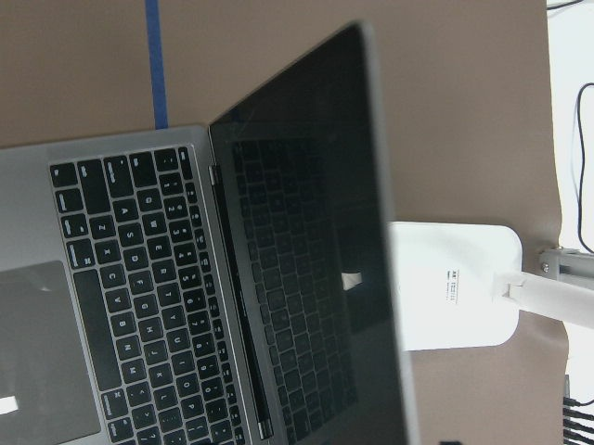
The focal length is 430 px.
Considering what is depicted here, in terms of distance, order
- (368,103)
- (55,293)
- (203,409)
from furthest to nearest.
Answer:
(203,409)
(55,293)
(368,103)

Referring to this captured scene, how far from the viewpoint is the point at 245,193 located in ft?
1.022

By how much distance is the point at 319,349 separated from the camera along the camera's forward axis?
0.840 ft

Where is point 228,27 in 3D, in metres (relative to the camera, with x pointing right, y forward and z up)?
(-0.058, 0.364, 0.167)

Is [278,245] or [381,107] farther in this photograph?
[381,107]

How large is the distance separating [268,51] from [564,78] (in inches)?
18.19

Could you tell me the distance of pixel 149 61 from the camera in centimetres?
34.8

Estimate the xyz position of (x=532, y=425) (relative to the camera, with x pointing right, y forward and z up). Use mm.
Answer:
(253, 461, -217)

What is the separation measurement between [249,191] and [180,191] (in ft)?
0.248

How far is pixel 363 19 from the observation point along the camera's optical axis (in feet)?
1.305

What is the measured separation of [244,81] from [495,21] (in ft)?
0.884

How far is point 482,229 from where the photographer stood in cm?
42.7

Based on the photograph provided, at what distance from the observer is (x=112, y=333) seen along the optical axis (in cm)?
33.7

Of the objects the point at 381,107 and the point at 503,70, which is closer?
the point at 381,107

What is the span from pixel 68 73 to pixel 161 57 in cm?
7.2

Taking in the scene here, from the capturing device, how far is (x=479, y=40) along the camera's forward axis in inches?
17.03

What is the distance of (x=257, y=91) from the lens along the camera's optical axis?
0.843 feet

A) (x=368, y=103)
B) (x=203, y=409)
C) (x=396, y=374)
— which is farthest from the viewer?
(x=203, y=409)

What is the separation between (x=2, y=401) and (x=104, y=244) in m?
0.135

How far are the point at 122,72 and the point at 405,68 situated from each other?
0.831 feet

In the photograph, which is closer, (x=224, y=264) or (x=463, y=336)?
(x=224, y=264)

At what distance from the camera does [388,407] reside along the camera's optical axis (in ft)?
0.671

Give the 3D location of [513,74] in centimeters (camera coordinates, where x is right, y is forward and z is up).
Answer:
(22.4, 44.5, 15.5)
